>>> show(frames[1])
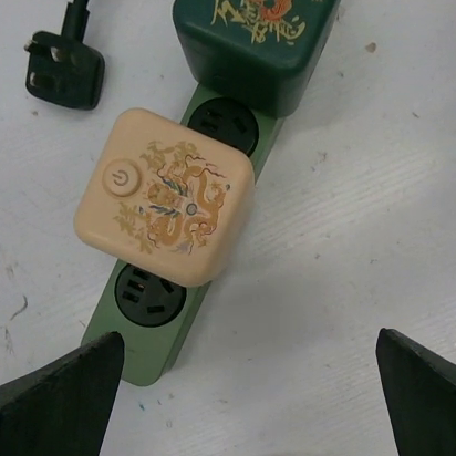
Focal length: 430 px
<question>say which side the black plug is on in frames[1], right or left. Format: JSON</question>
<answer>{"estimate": "left"}</answer>
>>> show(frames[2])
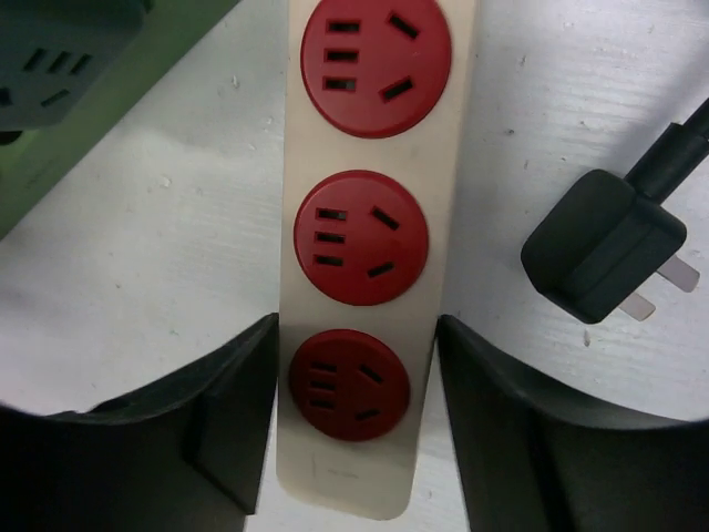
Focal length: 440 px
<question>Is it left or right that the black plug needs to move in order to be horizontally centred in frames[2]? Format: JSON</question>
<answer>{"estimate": "left"}</answer>
